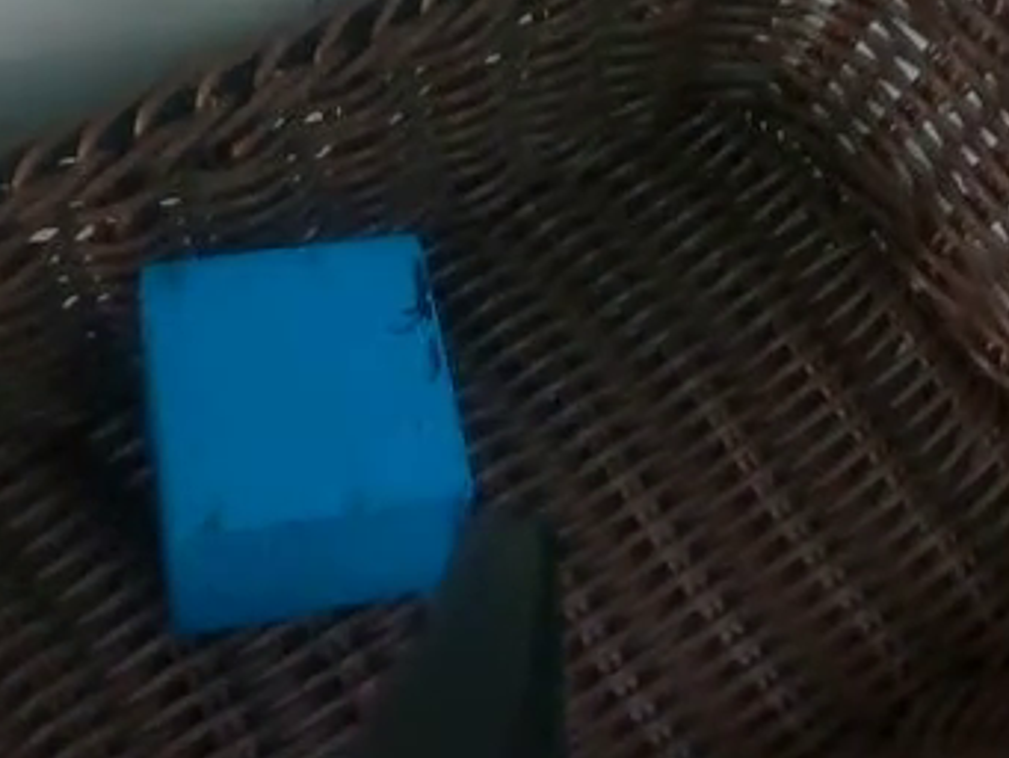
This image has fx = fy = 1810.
Q1. The blue cube seen at x=300, y=395 — how wide is it in reality (cm)? Round it.
A1. 5

